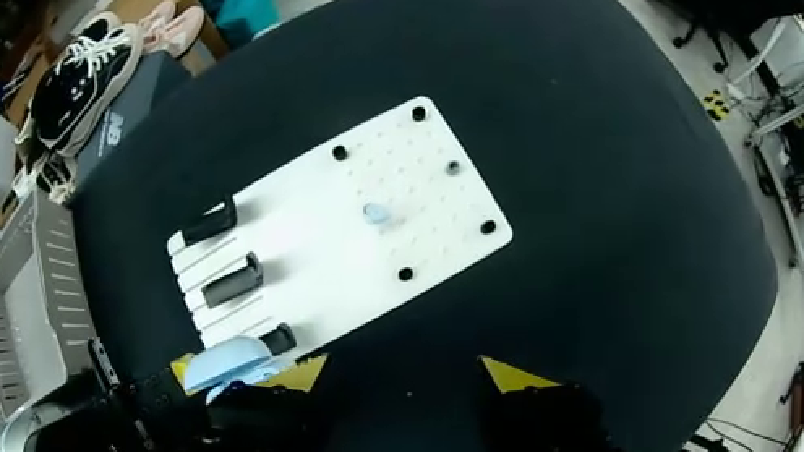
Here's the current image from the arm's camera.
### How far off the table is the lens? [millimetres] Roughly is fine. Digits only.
293

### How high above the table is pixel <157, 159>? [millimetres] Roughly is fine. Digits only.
0

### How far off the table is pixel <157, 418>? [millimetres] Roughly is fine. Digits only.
142

